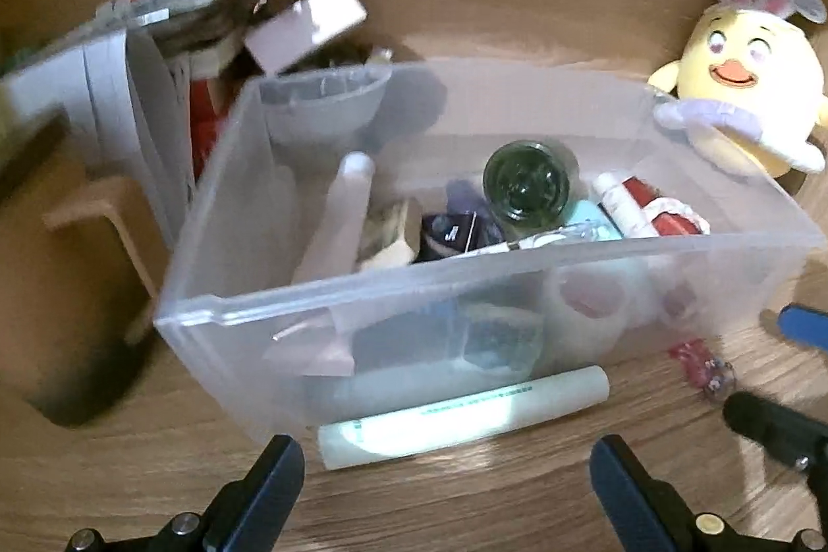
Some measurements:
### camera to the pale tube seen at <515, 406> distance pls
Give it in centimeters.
about 14cm

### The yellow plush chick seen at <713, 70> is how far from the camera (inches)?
about 10in

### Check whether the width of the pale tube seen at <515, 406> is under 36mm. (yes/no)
yes

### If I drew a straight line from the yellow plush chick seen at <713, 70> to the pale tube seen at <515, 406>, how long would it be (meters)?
about 0.35m

